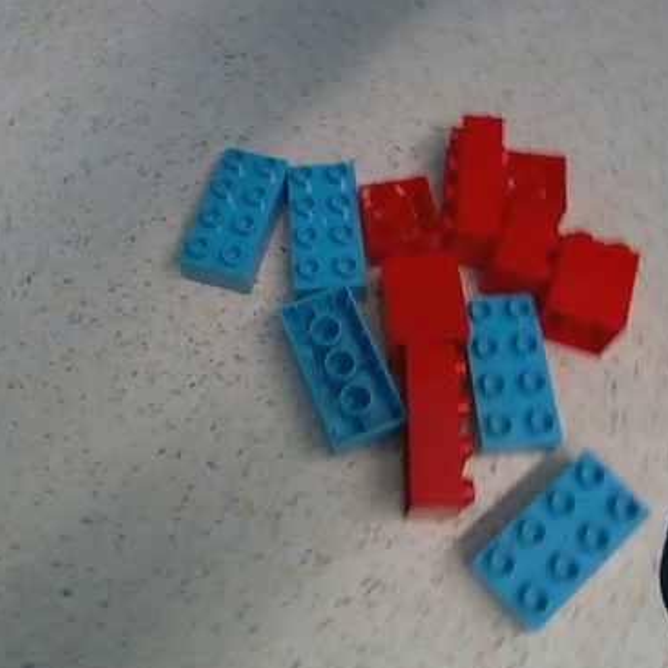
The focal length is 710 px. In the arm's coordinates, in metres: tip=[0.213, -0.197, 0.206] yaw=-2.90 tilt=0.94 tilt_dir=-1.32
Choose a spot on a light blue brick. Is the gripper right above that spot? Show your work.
Light blue brick: at (517, 409)
Going straight down, the gripper lands at: (334, 610)
Gap right in the picture: about 0.072 m
Gap up in the picture: about 0.072 m
Picture right, in the arm's axes = (cos(yaw), sin(yaw)) = (cos(-2.90), sin(-2.90)) = (-0.971, -0.239)
Picture up, in the arm's axes = (-sin(yaw), cos(yaw)) = (0.239, -0.971)
Move = gap right * picture right + gap up * picture up = 0.072 * (-0.971, -0.239) + 0.072 * (0.239, -0.971) = (-0.053, -0.087) m
New position = tip + move = (0.213, -0.197) + (-0.053, -0.087) = (0.160, -0.284) m
Distance to move = sqrt((-0.053)^2 + (-0.087)^2) = 0.102 m
Lined up (within 0.02 m)? 0.102 >= 0.02, so no
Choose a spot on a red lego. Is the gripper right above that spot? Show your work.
Red lego: at (590, 296)
Going straight down, the gripper lands at: (334, 610)
Gap right in the picture: about 0.103 m
Gap up in the picture: about 0.115 m
Picture right, in the arm's axes = (cos(yaw), sin(yaw)) = (cos(-2.90), sin(-2.90)) = (-0.971, -0.239)
Picture up, in the arm's axes = (-sin(yaw), cos(yaw)) = (0.239, -0.971)
Move = gap right * picture right + gap up * picture up = 0.103 * (-0.971, -0.239) + 0.115 * (0.239, -0.971) = (-0.073, -0.136) m
New position = tip + move = (0.213, -0.197) + (-0.073, -0.136) = (0.140, -0.333) m
Distance to move = sqrt((-0.073)^2 + (-0.136)^2) = 0.154 m
Lined up (within 0.02 m)? 0.154 >= 0.02, so no
